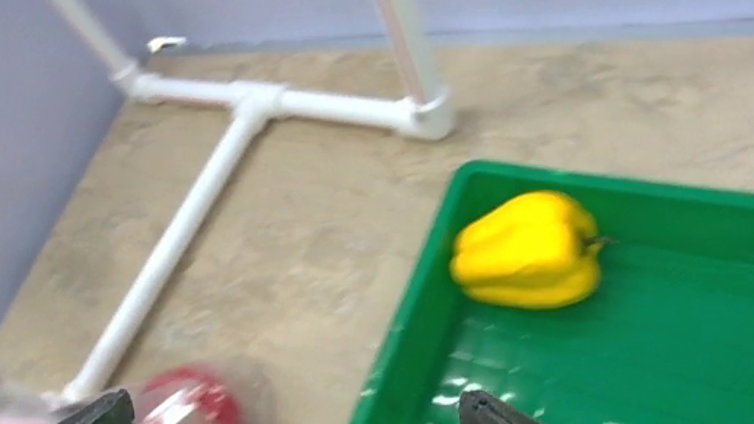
Ignore everything else; how wide is the yellow pepper at (527, 249) (centimetres)?
Around 9.5 centimeters.

camera to the yellow pepper at (527, 249) distance pls
Answer in centimetres.
Around 40.2 centimeters.

